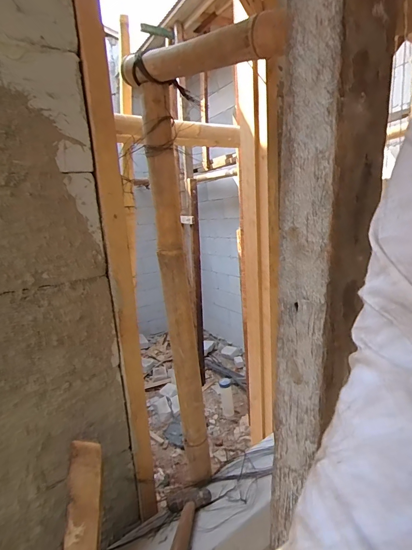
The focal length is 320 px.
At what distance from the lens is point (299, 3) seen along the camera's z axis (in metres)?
0.220

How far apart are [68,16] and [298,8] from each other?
1.762 feet

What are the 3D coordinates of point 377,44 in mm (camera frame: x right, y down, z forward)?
(116, -156, 216)

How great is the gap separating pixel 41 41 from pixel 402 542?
74.4 cm

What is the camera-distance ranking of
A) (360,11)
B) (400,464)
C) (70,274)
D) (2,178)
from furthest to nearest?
(70,274), (2,178), (360,11), (400,464)

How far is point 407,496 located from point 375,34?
10.33 inches

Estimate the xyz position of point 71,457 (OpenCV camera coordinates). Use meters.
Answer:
(-0.252, 0.343, 0.600)

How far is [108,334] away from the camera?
67.4 centimetres

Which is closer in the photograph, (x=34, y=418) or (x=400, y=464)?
(x=400, y=464)

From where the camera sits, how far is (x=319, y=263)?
0.230 m

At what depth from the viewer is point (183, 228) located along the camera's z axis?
2946 millimetres

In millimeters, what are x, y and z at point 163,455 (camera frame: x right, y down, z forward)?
(-346, 1457, 2586)

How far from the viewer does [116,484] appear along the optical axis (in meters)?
0.760

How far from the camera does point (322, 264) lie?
0.228 m

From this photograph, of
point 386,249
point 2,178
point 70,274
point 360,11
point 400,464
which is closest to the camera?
point 400,464

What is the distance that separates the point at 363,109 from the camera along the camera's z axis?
0.218m

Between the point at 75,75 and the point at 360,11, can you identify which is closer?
the point at 360,11

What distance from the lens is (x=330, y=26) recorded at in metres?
0.202

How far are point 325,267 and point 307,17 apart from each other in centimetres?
16.9

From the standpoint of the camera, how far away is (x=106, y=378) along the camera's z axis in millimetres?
697

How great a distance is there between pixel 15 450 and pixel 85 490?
174 millimetres

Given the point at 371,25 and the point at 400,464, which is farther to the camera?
the point at 371,25

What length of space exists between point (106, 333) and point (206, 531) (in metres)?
0.455
